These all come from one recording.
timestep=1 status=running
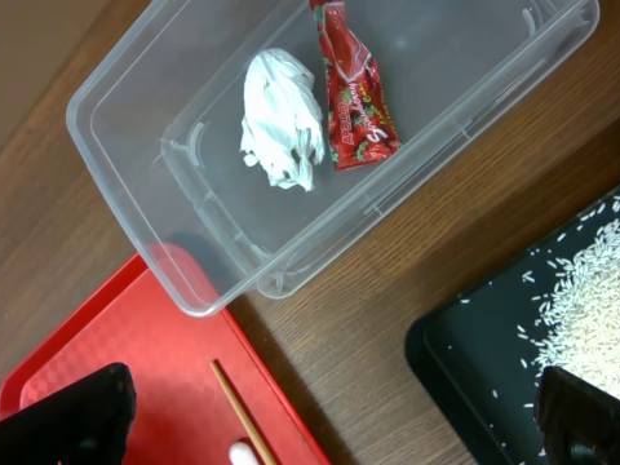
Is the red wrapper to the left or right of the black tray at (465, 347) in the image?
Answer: left
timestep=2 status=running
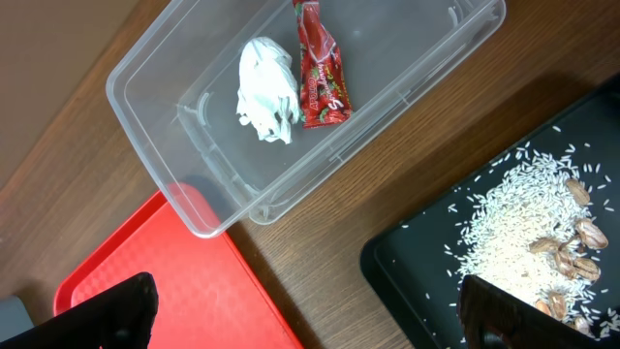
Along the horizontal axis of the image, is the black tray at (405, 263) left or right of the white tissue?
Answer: right
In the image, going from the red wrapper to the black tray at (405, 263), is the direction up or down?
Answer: down
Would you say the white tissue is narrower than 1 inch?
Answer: no
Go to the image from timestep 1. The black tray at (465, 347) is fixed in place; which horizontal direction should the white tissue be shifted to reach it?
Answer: right
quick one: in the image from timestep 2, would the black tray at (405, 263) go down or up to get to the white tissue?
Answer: up
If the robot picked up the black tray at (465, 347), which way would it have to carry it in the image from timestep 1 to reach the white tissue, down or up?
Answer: up
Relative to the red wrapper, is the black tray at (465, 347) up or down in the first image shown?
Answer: down
